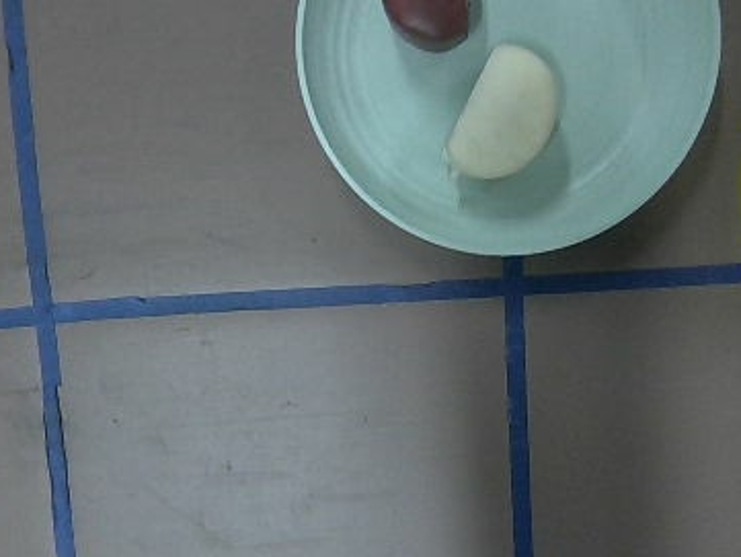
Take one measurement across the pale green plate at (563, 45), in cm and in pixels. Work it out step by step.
True size ~ 19.8 cm
Opposite edges: (296, 45), (719, 45)
Size in pixels = 719 - 296 = 423 px
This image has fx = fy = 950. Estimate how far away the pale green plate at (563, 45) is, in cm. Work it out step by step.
Depth = focal length * true size / size in pixels = 950 * 19.8 / 423 = 44.5 cm
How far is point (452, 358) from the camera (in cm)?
48.9
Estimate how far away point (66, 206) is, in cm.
48.1
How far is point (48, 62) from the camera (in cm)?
47.3
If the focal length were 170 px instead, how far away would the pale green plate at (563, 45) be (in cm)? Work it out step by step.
Depth = focal length * true size / size in pixels = 170 * 19.8 / 423 = 8.0 cm
